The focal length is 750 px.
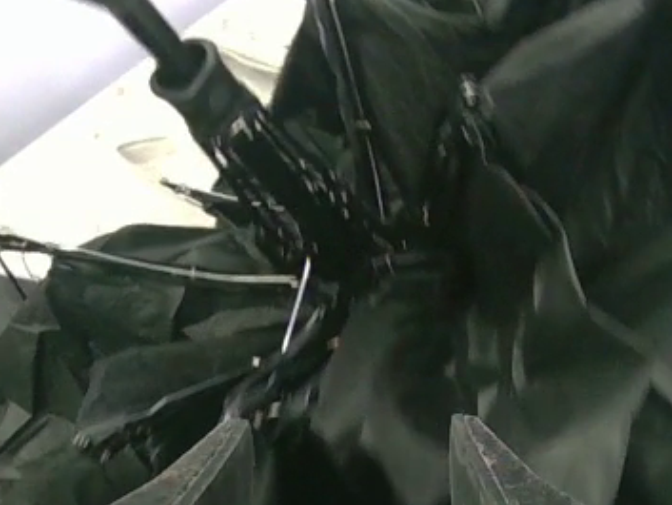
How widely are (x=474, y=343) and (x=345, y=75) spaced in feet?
0.309

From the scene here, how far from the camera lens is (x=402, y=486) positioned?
187 mm

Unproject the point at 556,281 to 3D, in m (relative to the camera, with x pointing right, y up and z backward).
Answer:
(0.061, -0.008, -0.202)

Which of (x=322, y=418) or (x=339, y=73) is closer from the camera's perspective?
(x=322, y=418)

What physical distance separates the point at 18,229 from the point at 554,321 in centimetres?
63.4

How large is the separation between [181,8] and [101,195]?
0.243 meters

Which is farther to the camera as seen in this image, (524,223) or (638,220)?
(638,220)

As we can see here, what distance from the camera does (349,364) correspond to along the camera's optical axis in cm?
21.4

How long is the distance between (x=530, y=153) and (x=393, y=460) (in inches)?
4.09

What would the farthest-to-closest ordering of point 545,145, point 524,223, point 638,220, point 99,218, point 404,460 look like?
point 99,218
point 638,220
point 545,145
point 524,223
point 404,460

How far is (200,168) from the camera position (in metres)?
0.677

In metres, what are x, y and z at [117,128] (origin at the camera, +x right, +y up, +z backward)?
(-0.211, 0.118, -0.753)

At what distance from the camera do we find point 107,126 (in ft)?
2.492

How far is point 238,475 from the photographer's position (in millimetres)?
123

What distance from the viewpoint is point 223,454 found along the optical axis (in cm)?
11.9

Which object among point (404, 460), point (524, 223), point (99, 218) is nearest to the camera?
point (404, 460)

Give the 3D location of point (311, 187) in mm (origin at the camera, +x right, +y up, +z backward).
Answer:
(-7, 20, -239)

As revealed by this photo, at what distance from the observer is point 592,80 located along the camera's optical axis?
9.09 inches

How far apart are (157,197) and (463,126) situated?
49.6cm

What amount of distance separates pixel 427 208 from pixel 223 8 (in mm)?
610

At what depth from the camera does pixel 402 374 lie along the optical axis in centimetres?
21.5

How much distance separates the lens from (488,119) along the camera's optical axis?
22.2 cm
